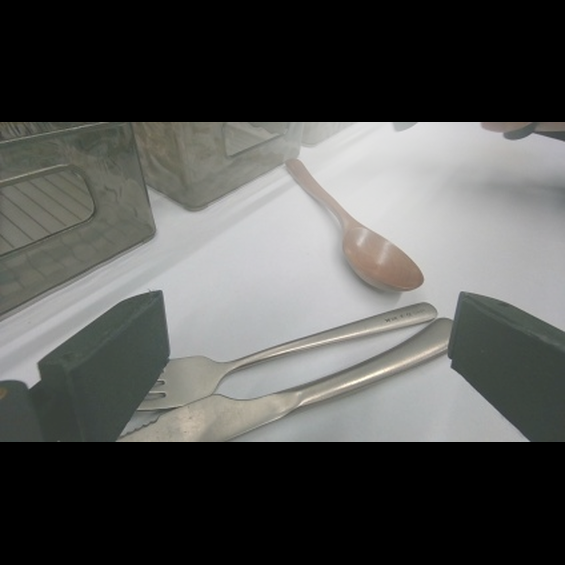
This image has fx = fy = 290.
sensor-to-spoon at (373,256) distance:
18.8cm
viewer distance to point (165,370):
13.6cm
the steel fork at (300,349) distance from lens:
15.1cm
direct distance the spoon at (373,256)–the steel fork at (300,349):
8.1cm
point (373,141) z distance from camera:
35.8cm
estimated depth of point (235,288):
17.8cm
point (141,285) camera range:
17.3cm
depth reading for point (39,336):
14.4cm
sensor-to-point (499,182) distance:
31.4cm
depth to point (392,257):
18.8cm
